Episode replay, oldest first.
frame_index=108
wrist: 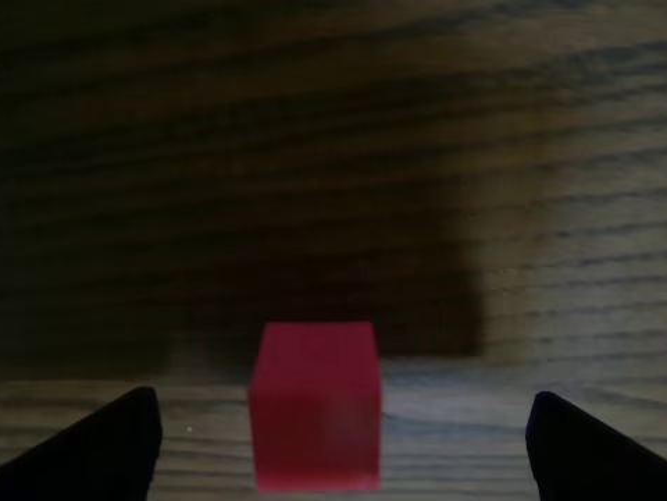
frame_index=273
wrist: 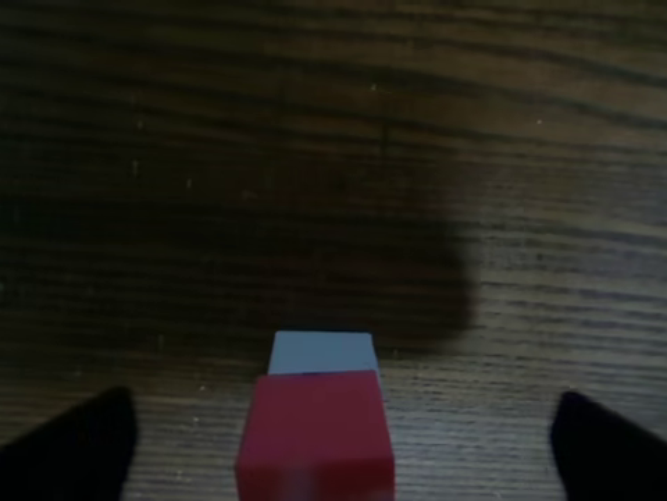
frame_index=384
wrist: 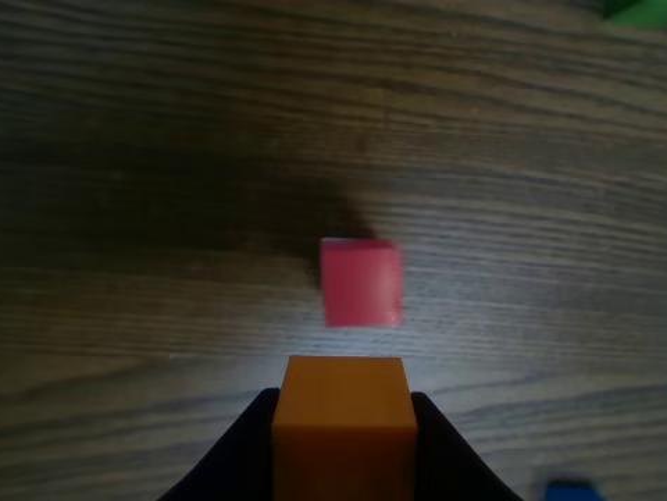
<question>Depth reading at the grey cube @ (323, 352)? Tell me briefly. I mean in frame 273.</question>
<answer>Close to 0.112 meters.</answer>
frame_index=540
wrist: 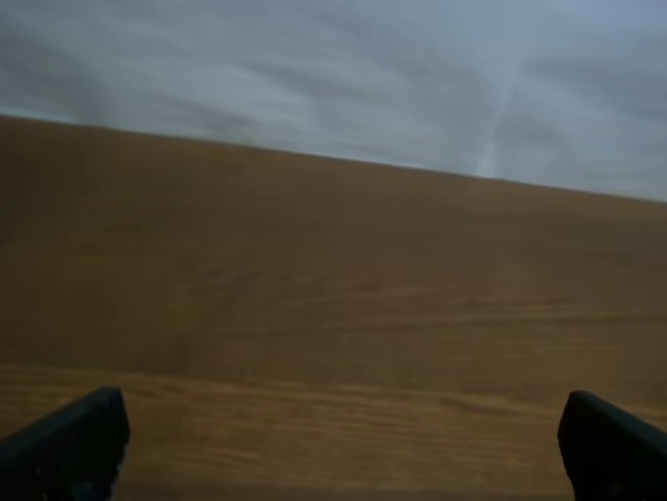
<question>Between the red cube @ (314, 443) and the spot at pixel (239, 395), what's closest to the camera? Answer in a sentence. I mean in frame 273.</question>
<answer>The red cube @ (314, 443) is closest.</answer>
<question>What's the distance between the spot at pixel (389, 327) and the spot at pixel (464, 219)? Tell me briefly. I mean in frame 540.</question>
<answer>Just about 0.232 meters.</answer>
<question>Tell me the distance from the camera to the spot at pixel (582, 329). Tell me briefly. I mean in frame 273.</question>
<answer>Around 0.125 meters.</answer>
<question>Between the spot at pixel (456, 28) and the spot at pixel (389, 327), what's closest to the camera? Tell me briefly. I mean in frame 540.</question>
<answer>the spot at pixel (389, 327)</answer>
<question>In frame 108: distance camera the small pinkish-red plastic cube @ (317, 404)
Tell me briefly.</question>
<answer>Roughly 0.079 meters.</answer>
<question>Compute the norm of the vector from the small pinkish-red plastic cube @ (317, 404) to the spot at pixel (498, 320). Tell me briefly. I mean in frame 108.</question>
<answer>Somewhere around 0.056 meters.</answer>
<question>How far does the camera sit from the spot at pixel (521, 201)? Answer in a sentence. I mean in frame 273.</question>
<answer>The camera is 0.114 meters from the spot at pixel (521, 201).</answer>
